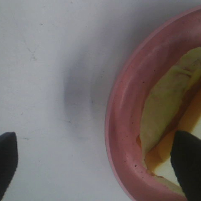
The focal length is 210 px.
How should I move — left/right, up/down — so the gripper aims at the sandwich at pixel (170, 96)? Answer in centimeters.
7.0 centimeters right, 0.1 centimeters up
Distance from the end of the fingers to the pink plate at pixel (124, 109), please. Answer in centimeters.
9.0 centimeters
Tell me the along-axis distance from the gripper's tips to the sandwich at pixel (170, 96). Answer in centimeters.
7.3 centimeters
